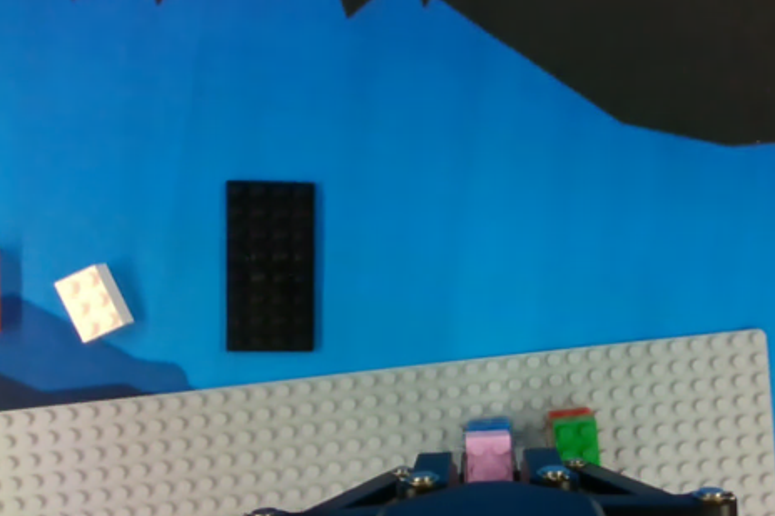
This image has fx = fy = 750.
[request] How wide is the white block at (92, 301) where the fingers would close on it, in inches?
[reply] Approximately 0.8 inches.
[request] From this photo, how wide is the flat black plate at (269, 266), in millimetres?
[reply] Somewhere near 33 millimetres.
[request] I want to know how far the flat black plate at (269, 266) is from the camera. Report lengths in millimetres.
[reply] Roughly 288 millimetres from the viewpoint.
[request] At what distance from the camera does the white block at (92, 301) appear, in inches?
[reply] 11.1 inches, roughly.
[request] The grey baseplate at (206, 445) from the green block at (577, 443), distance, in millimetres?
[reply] Looks like 142 millimetres.
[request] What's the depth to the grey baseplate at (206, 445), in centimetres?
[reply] Its depth is about 29.0 centimetres.
